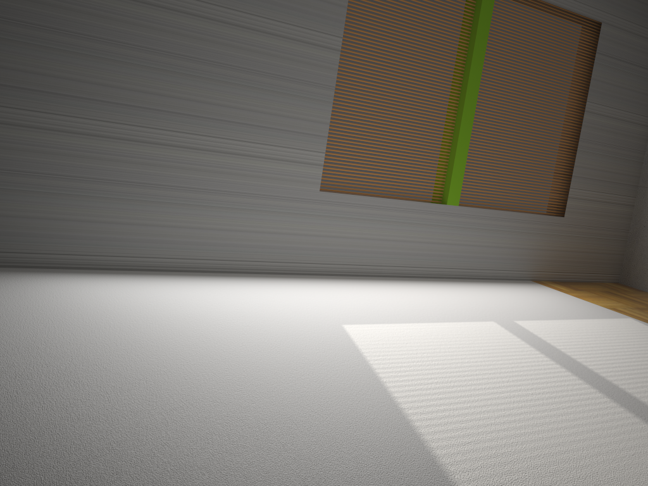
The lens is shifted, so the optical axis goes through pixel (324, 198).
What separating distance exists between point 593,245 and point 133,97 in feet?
15.8

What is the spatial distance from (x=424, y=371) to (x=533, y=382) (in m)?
0.57

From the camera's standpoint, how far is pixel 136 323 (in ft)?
9.20

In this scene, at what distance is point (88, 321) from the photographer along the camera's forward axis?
2.74m

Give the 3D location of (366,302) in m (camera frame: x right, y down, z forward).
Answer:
(0.29, 0.72, 3.85)

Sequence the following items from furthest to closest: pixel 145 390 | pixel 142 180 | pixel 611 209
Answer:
pixel 611 209 → pixel 142 180 → pixel 145 390

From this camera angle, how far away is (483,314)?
13.1 ft

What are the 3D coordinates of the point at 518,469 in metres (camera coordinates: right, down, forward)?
(0.69, 0.96, 1.98)

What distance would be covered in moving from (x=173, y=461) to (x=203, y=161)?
7.91ft

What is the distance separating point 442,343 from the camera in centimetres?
321

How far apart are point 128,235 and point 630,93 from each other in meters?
5.12

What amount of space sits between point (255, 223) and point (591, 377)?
2362 millimetres

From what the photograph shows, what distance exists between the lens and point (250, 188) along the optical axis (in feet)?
13.3

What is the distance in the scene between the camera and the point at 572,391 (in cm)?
279

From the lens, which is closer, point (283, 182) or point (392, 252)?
point (283, 182)

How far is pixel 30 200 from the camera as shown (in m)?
3.40

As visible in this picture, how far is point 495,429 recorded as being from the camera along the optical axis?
2.25 meters

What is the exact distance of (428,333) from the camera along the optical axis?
3370 mm

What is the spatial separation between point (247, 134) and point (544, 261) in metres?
3.37

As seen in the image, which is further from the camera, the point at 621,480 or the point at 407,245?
the point at 407,245

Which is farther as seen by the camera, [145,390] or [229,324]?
[229,324]

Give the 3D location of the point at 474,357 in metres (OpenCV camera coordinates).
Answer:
(0.83, 0.87, 3.06)

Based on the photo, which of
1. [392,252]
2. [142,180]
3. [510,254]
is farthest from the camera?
[510,254]
